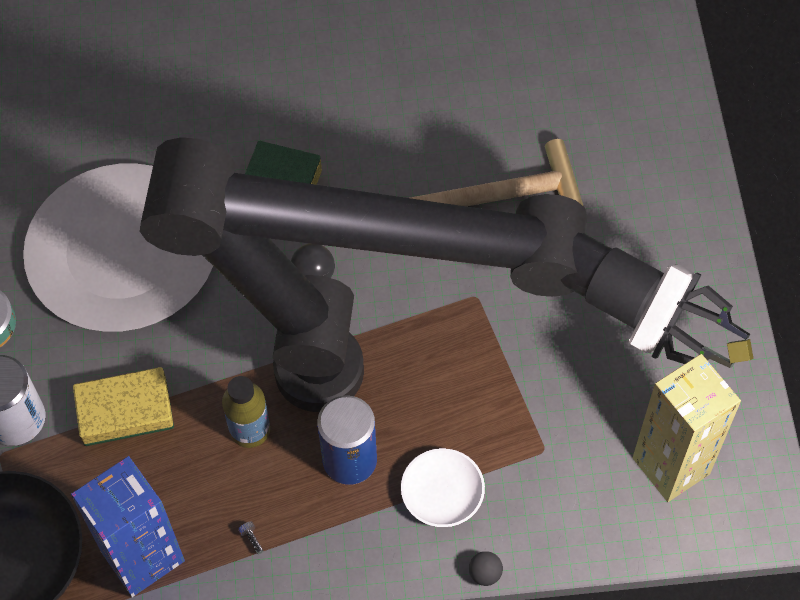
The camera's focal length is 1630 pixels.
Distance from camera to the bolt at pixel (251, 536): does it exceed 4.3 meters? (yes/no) No
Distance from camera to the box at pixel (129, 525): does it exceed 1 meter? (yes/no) Yes
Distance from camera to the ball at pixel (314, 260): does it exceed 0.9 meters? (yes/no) Yes
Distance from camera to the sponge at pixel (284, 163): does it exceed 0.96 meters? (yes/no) Yes
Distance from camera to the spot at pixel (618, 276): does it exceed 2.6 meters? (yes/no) No
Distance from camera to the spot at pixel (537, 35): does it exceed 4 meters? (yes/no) No
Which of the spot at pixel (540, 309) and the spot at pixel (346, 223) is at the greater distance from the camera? The spot at pixel (540, 309)
